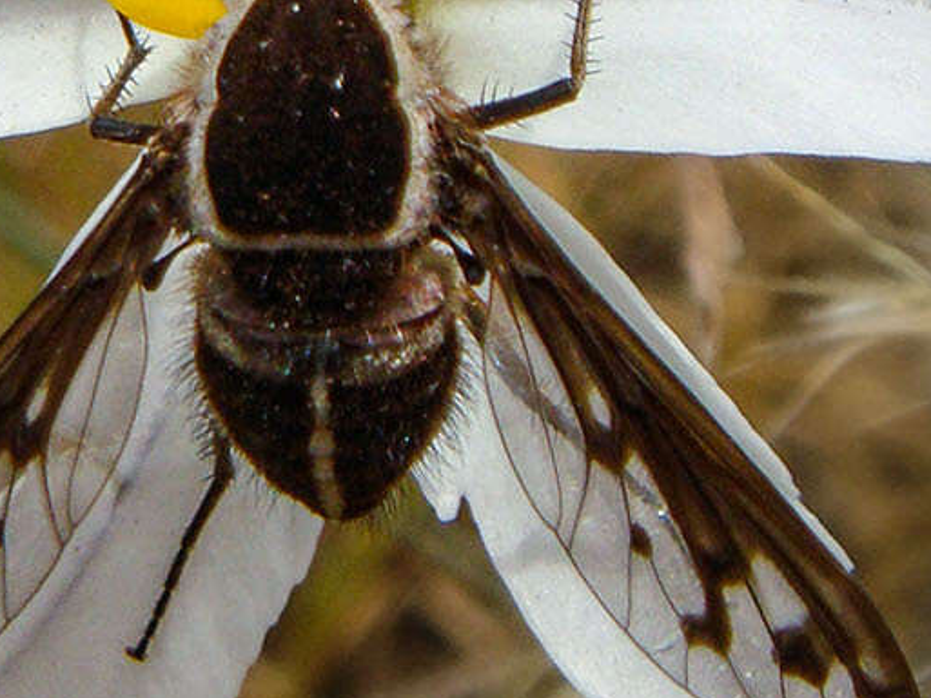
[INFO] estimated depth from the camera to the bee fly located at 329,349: 9.0 cm
